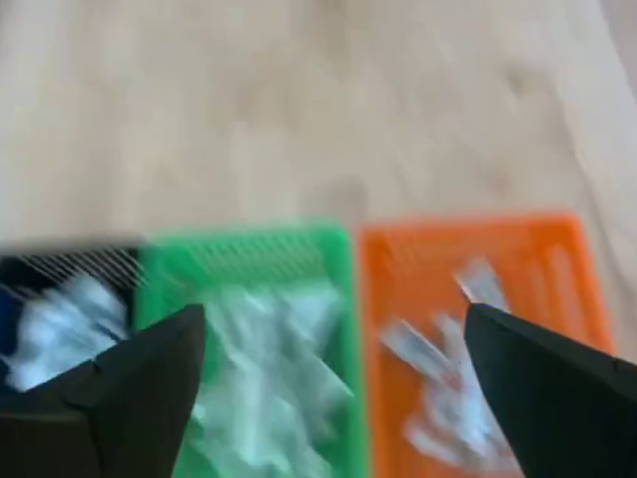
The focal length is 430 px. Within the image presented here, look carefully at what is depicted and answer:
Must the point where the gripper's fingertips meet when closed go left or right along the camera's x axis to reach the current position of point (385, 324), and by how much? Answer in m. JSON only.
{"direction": "right", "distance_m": 0.036}

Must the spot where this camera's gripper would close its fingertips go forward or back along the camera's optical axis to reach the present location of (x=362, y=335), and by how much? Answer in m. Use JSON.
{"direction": "forward", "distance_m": 0.100}

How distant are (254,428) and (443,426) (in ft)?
0.340

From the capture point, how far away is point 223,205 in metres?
0.296

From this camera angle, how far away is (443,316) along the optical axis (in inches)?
10.18

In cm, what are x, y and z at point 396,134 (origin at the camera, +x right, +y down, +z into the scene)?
(5.3, -7.2, 30.0)

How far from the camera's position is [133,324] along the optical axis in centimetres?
25.3

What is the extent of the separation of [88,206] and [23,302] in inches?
3.19

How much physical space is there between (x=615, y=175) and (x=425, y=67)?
0.468 feet

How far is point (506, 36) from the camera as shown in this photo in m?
0.316

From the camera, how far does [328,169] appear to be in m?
0.296

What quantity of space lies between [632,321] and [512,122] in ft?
0.461

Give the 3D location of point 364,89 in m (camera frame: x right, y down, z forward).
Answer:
(0.033, -0.108, 0.314)

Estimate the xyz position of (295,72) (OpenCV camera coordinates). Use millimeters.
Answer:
(-18, -125, 324)

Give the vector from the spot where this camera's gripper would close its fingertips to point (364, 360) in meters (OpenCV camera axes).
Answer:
(0.018, 0.037, 0.095)

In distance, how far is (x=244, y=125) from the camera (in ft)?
1.028

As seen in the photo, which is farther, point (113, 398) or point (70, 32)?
point (70, 32)

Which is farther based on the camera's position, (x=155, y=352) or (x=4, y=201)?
(x=4, y=201)

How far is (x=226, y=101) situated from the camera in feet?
1.056

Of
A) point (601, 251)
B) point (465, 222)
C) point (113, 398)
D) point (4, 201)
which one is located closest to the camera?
point (113, 398)

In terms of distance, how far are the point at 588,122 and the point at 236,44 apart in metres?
0.258

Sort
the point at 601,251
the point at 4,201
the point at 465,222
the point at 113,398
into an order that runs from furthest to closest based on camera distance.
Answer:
the point at 4,201, the point at 601,251, the point at 465,222, the point at 113,398

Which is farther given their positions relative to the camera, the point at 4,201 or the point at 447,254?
the point at 4,201

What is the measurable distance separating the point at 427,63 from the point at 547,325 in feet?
0.643

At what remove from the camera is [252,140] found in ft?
1.013

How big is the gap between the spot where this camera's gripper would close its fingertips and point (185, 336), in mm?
38

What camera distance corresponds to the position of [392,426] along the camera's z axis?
0.242m
